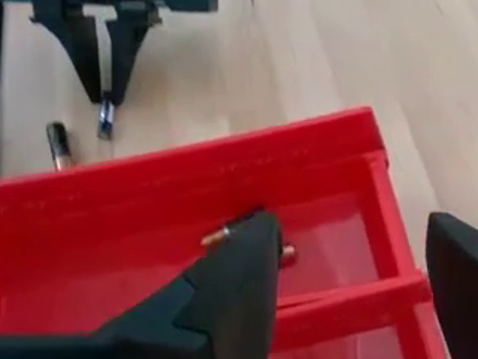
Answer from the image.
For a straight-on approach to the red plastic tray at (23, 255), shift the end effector 21 centimetres left and 13 centimetres down.
